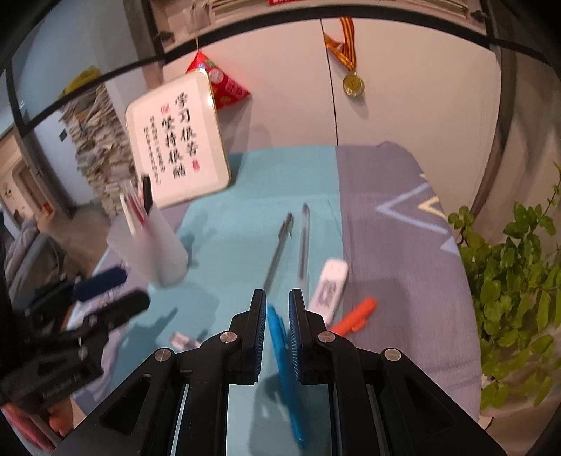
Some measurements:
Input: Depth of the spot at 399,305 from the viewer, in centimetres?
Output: That's 18.1 centimetres.
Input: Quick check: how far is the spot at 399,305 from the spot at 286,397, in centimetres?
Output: Straight line: 13.5 centimetres.
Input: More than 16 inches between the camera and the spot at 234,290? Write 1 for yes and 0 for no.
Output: 0
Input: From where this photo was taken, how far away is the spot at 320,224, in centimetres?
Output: Depth: 27.3 centimetres.
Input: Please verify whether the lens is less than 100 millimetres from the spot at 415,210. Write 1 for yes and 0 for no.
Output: 0
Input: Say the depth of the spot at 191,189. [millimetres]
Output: Its depth is about 370 millimetres.
